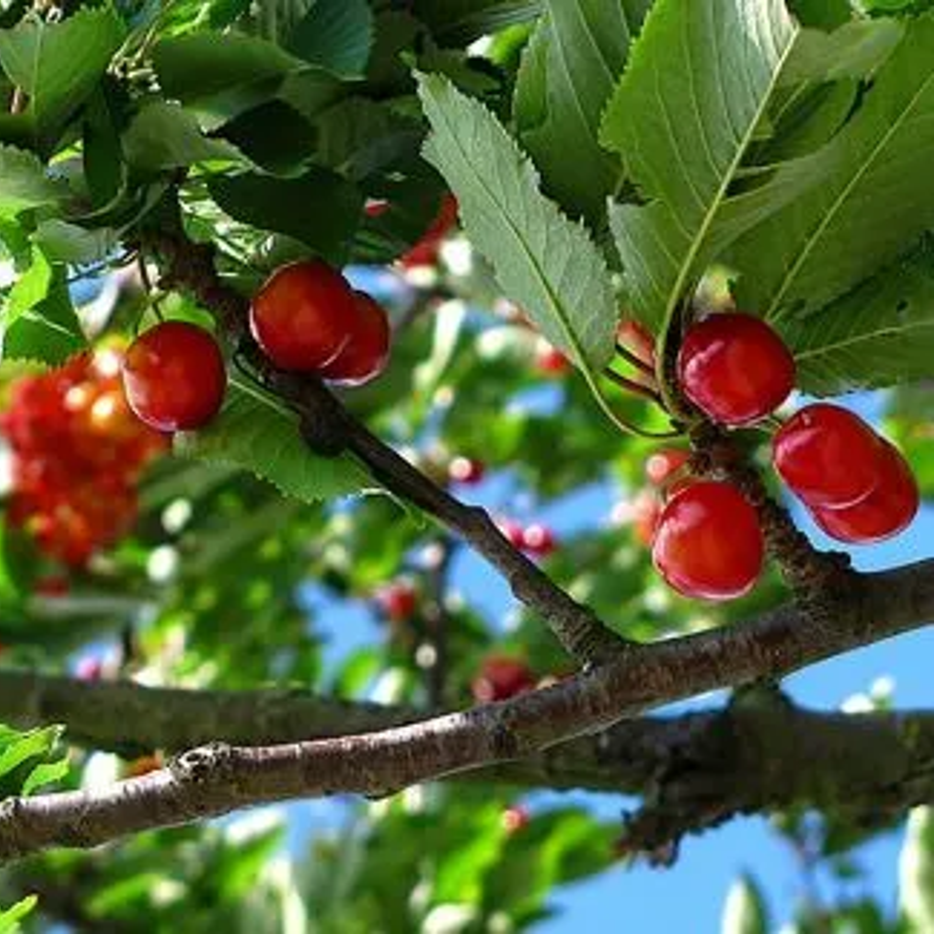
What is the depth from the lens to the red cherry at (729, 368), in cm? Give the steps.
Opposite edges: (676, 368), (796, 368)
Actual size parallel to the image plane ≈ 2.3 cm
Size in pixels = 796 - 676 = 120 px
Focal length ≈ 3180 px
Distance from the camera = focal length × actual size / size in pixels = 3180 × 2.3 / 120 = 60.9 cm
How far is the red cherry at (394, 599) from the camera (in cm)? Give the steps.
Opposite edges: (375, 601), (417, 601)
Actual size parallel to the image plane ≈ 4.6 cm
Size in pixels = 417 - 375 = 42 px
Distance from the camera = focal length × actual size / size in pixels = 3180 × 4.6 / 42 = 348.3 cm
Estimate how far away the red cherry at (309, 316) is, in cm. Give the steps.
Opposite edges: (302, 260), (302, 373)
Actual size parallel to the image plane ≈ 2.4 cm
Size in pixels = 373 - 260 = 113 px
Distance from the camera = focal length × actual size / size in pixels = 3180 × 2.4 / 113 = 67.5 cm
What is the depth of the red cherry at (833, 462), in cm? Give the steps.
Opposite edges: (773, 456), (880, 456)
Actual size parallel to the image plane ≈ 2.2 cm
Size in pixels = 880 - 773 = 107 px
Distance from the camera = focal length × actual size / size in pixels = 3180 × 2.2 / 107 = 65.4 cm
